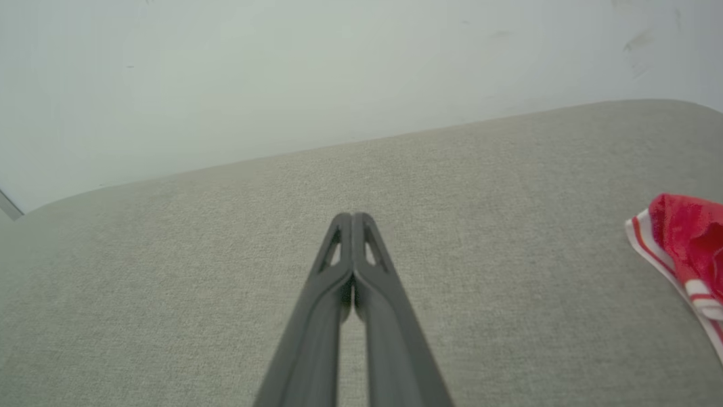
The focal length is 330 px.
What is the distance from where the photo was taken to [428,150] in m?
0.393

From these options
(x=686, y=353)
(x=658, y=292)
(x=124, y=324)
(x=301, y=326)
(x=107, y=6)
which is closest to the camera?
(x=301, y=326)

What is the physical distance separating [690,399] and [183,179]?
1.857 feet

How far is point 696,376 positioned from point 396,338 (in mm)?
199

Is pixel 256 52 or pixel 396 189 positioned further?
pixel 256 52

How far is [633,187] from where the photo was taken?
0.270 m

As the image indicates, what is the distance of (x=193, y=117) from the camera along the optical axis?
0.644 metres

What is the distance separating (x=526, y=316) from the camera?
0.659 feet

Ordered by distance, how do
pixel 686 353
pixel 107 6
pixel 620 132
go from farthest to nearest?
1. pixel 107 6
2. pixel 620 132
3. pixel 686 353

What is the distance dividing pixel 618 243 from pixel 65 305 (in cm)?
47.1

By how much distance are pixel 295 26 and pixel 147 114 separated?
0.364 meters

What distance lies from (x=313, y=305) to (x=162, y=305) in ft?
0.857

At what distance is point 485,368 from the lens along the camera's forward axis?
0.183 meters

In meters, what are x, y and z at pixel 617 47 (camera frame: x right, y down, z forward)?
(0.396, -0.243, 0.513)

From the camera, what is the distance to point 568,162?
314mm

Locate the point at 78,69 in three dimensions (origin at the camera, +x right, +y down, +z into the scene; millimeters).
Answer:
(-551, -261, 604)

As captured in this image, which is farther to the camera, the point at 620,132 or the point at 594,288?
the point at 620,132

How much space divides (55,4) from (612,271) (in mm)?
871

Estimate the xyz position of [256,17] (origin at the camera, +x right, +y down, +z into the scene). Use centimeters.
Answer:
(-17.3, -30.6, 53.3)

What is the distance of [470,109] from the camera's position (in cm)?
59.1

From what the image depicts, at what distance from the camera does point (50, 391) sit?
22.7 cm

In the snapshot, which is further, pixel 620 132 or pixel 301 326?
pixel 620 132

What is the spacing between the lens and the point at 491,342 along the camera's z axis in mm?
192
